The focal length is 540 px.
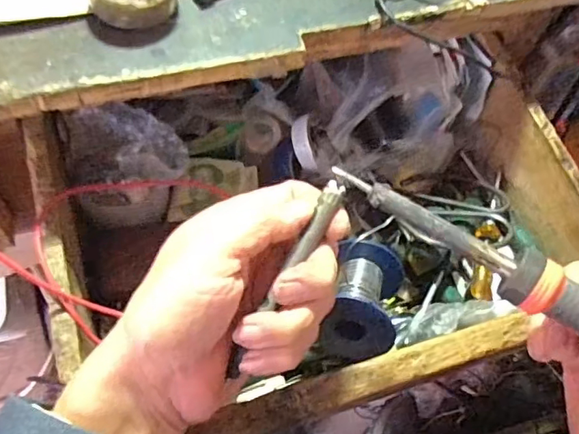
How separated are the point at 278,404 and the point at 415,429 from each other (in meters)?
0.74

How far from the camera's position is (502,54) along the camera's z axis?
1.518 ft

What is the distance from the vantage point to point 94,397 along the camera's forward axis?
241 mm

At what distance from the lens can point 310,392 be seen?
32.4 centimetres

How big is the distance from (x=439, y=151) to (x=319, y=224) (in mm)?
259

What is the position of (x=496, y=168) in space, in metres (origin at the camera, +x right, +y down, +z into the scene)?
(0.185, -0.045, 0.492)

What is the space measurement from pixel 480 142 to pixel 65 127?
14.37 inches

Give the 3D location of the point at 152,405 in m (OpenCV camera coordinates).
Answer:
(-0.065, 0.088, 0.252)

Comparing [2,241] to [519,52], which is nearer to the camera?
[2,241]

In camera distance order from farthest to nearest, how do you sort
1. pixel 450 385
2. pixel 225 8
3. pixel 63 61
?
pixel 450 385, pixel 225 8, pixel 63 61

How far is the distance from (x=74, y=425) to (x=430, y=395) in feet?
2.80

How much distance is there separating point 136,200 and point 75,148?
0.07 metres

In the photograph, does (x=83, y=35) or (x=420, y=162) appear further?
(x=420, y=162)

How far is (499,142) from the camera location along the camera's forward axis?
48.4 centimetres

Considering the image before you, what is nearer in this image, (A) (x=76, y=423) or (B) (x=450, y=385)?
(A) (x=76, y=423)

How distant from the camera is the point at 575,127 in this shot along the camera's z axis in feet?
2.47

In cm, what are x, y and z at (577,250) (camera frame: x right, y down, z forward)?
(22.3, 2.6, 43.1)

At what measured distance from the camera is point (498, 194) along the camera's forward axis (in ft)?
1.55

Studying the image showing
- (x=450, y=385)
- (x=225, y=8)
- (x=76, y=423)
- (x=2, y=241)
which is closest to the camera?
(x=76, y=423)

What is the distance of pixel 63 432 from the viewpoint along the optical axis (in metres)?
0.24

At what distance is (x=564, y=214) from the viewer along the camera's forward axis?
17.11 inches

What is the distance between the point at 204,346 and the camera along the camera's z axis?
0.814 feet
